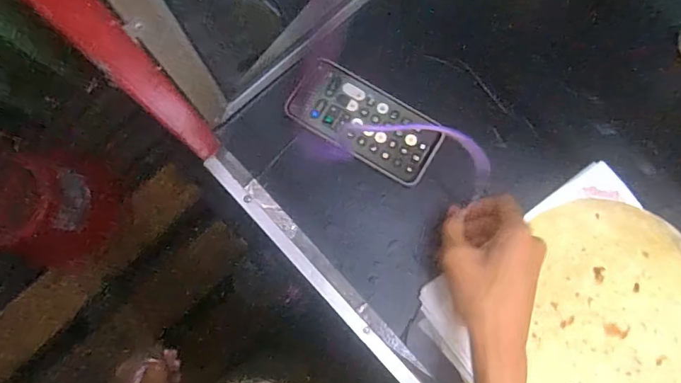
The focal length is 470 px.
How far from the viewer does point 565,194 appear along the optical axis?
499 millimetres

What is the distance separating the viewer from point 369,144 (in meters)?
0.516

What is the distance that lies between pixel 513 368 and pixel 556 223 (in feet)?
0.607

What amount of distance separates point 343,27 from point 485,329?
1.193 ft

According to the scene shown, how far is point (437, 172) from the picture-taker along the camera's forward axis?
0.502 m

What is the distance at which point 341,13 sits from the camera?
0.541 metres

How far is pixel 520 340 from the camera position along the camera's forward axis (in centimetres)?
38.4

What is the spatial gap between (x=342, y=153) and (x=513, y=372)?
0.275 m

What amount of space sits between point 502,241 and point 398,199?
0.137 m

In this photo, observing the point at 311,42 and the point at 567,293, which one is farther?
the point at 311,42

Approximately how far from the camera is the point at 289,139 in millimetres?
525

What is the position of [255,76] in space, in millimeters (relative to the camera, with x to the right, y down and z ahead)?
(-92, -125, 515)

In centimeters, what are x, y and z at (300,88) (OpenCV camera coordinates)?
(-4.4, -11.5, 52.8)

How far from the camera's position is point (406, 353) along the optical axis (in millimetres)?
475

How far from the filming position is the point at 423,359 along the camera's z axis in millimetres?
474

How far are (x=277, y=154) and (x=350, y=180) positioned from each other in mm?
86

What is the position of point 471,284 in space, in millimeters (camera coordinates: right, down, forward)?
(111, 79, 393)

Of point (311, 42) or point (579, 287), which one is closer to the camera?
point (579, 287)

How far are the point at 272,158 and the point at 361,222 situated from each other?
12.1cm

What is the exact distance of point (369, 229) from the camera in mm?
510
